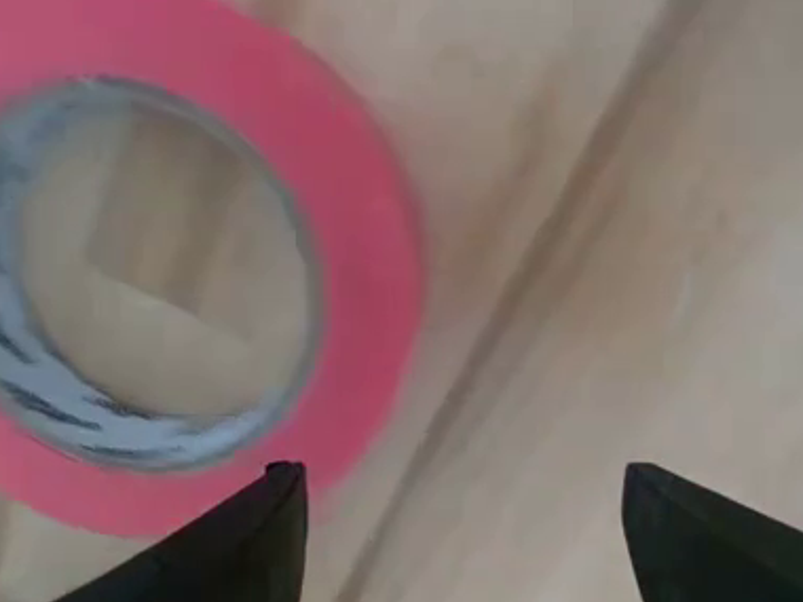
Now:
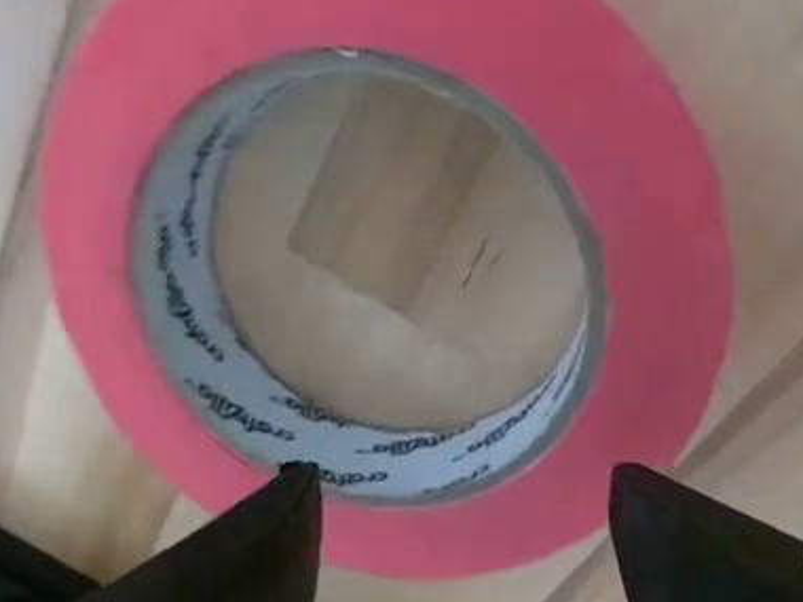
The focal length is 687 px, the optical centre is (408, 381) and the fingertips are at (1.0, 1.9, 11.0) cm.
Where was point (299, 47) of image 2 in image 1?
[48, 76]
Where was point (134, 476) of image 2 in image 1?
out of view
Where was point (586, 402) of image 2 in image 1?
[314, 372]
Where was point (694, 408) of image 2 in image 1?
[395, 371]
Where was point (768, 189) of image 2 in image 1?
[448, 174]
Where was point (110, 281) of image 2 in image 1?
out of view
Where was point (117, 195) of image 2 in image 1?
out of view
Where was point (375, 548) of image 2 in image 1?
[170, 510]
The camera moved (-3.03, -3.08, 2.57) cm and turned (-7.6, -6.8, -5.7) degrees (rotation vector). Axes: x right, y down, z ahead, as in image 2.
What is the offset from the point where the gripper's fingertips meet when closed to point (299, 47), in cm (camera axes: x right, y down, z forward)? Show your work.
Same point in image 1: (48, 76)
Lens distortion: small
With the camera's turn undone = (48, 76) rotated by (7.6, 6.8, 5.7) degrees = (161, -53)
Parallax in x = 161 - 299 = -138 px
Pixels from centre = 161 - 408 = -247 px
Depth = (focal length · move right - pixels from centre · move ahead) / parallax = (687 · (-3.03) - (-247) · 2.57) / (-138) = (-2081.61 - (-634.79)) / (-138) = -1446.82 / (-138) = 10.5 cm
Right of the camera = (x - centre x) · depth / focal length = (299 - 408) · 10.5 / 687 = -1.7 cm
Down from the camera = (y - centre y) · depth / focal length = (47 - 381) · 10.5 / 687 = -5.1 cm
Offset = (right, down, depth) - fingertips = (-1.7, -5.1, 10.5) - (1.0, 1.9, 11.0) = (-2.7, -7.0, -0.5) cm
Would the fingertips close on that exact spot? no
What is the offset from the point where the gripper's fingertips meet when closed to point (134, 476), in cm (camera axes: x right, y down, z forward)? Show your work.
Same point in image 1: out of view, so can't triangulate
Depth ≈ 19.2 cm
Right of the camera = (x - centre x) · depth / focal length = (134 - 408) · 19.2 / 687 = -7.7 cm
Down from the camera = (y - centre y) · depth / focal length = (476 - 381) · 19.2 / 687 = 2.7 cm
Offset = (right, down, depth) - fingertips = (-7.7, 2.7, 19.2) - (1.0, 1.9, 11.0) = (-8.7, 0.8, 8.2) cm
Would the fingertips close on that exact spot? no
